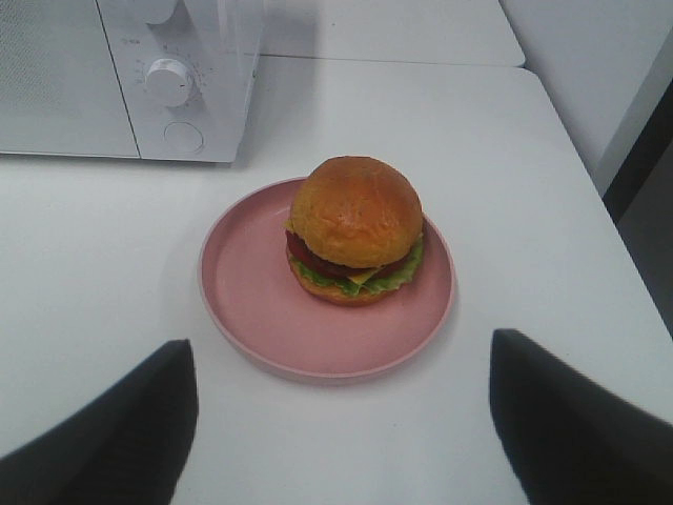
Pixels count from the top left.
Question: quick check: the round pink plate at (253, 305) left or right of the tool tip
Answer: left

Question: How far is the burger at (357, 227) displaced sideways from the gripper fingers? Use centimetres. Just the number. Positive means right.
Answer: 1.9

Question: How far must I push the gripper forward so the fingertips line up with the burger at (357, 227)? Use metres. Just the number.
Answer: 0.244

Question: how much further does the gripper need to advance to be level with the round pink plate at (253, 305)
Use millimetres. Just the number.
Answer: 271

